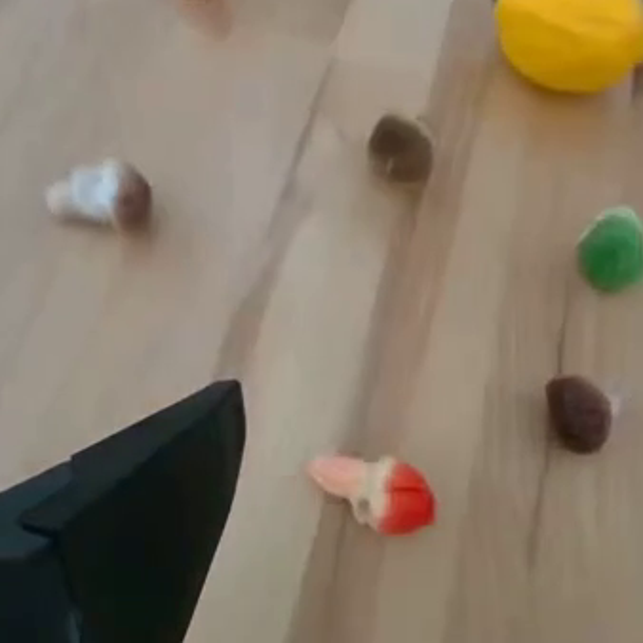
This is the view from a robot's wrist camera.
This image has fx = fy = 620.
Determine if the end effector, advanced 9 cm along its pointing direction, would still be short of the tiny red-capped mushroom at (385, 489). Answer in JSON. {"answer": false}
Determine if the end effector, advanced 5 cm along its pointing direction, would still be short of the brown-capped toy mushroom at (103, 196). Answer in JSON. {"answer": true}
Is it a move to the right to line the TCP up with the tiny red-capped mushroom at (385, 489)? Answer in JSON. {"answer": false}
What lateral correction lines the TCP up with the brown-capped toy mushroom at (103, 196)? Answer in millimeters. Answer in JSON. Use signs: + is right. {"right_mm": -111}
